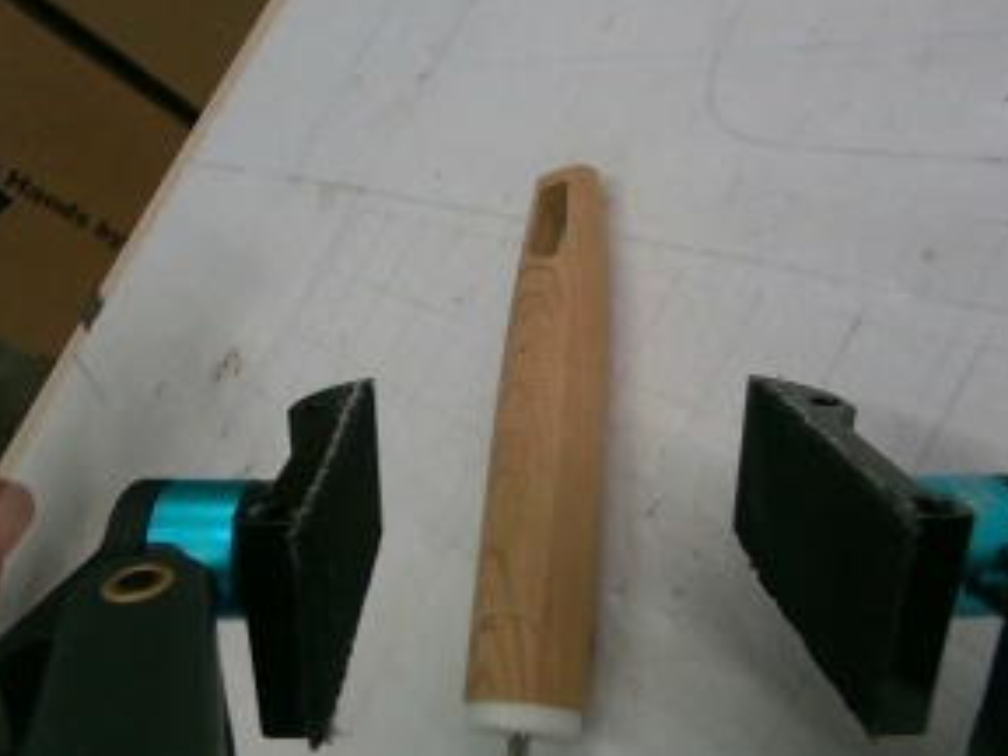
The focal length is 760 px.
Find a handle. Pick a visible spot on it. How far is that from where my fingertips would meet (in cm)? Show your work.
Where the fingertips would meet: at (542, 466), depth: about 11.2 cm
Handle: at (537, 554), depth: about 13.3 cm
Ahead = object depth - fingertip depth = 13.3 - 11.2 = 2.1 cm
Right of the fingertips: about 0.1 cm
Down from the fingertips: about 1.7 cm
Straight-line distance = sqrt(ahead^2 + right^2 + down^2) = sqrt(2.1^2 + 0.1^2 + 1.7^2) = 2.7 cm
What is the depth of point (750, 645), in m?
0.12
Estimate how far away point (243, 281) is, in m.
0.31
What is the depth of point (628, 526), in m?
0.14
